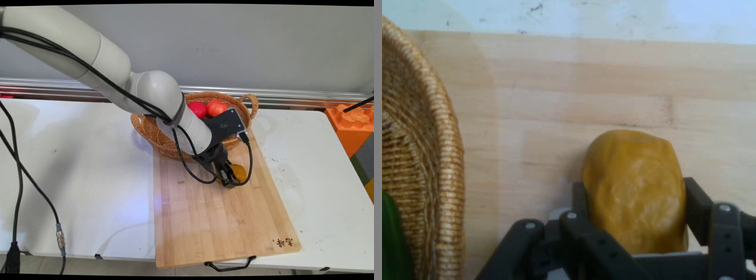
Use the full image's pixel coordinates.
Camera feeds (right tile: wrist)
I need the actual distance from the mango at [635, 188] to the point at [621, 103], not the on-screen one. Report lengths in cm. roughly 9.9cm
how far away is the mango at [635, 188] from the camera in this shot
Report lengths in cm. roughly 17.2cm
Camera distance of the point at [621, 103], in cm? roughly 25.8cm
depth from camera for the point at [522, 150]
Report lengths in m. roughly 0.250m
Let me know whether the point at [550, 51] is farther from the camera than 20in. no
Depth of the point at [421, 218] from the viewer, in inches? roughly 9.0in
